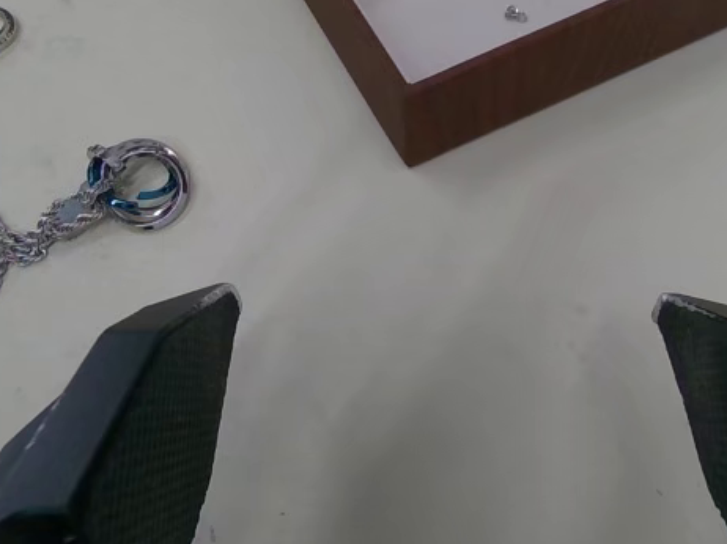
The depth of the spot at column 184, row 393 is 7.9 cm.
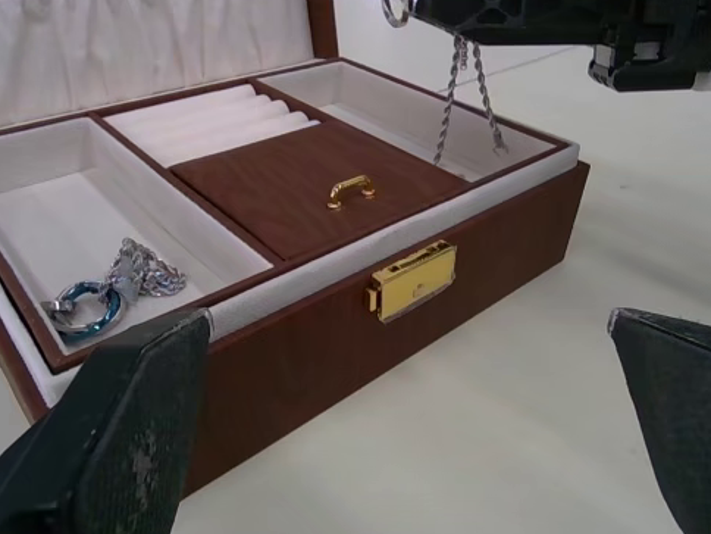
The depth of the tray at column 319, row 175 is 21.0 cm.
